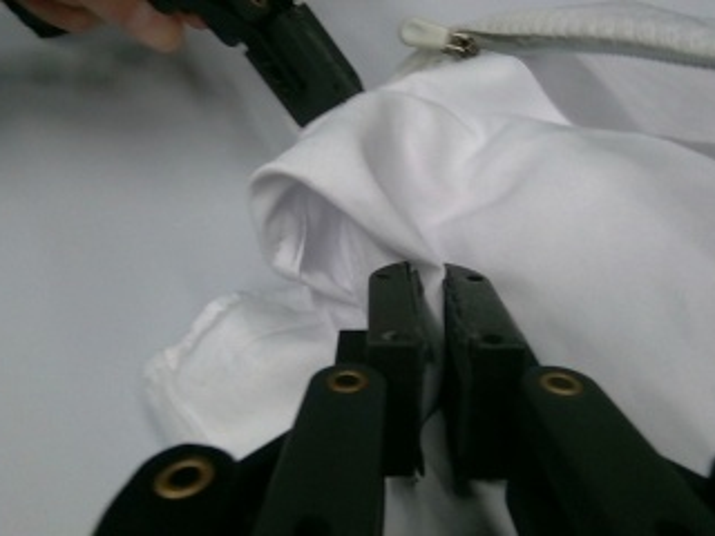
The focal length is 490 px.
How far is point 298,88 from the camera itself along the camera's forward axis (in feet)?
0.57

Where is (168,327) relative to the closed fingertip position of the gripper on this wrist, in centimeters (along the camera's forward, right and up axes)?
(5.9, -7.9, -1.4)

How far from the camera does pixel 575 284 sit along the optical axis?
0.10 metres

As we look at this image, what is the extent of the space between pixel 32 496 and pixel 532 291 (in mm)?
153

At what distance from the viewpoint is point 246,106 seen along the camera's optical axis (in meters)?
0.23

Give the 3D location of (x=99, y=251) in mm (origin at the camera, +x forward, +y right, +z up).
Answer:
(191, -99, 6)

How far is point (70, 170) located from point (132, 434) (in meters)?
0.12

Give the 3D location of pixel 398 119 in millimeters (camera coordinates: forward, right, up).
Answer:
(126, 11, 39)

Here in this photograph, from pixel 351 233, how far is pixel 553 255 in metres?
0.05

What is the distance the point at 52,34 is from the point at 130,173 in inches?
4.49

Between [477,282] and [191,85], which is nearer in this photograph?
[477,282]

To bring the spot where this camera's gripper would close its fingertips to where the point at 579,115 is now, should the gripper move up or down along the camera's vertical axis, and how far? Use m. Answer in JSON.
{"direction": "up", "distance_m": 0.077}

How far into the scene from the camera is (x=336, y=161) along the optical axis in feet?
0.36

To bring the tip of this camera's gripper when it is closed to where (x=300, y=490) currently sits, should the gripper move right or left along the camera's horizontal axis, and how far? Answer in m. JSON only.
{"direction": "left", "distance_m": 0.019}

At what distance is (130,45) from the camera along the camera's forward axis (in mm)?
260

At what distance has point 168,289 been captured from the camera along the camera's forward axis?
0.589ft

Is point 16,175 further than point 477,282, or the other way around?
point 16,175

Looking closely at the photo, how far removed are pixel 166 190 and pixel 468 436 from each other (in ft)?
0.57

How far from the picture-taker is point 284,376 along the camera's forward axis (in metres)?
0.12

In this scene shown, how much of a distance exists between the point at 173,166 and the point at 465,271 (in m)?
0.16

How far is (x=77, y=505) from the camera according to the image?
0.14 meters

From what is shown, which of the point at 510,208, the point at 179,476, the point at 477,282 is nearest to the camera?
the point at 179,476

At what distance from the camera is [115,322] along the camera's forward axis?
0.17m

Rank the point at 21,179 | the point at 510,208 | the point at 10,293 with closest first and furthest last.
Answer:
the point at 510,208, the point at 10,293, the point at 21,179

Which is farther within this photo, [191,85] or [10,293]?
[191,85]

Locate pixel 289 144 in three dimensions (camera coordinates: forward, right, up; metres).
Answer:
(0.214, -0.029, 0.054)

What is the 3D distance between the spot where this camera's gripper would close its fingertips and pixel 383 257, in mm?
12
